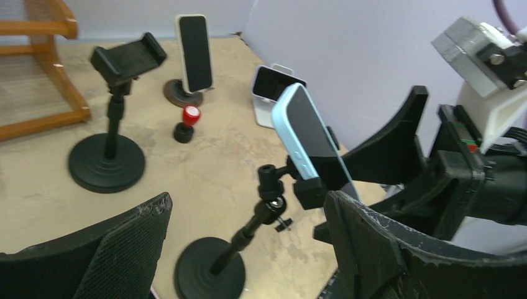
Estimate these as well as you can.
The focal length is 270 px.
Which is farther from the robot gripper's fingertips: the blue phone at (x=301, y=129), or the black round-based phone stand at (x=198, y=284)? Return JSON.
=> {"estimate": "black round-based phone stand"}
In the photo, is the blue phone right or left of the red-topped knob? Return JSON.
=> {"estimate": "right"}
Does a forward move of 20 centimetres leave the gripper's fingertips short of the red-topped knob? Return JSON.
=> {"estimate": true}
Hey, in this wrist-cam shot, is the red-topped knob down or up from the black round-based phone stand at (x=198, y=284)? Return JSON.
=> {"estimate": "up"}
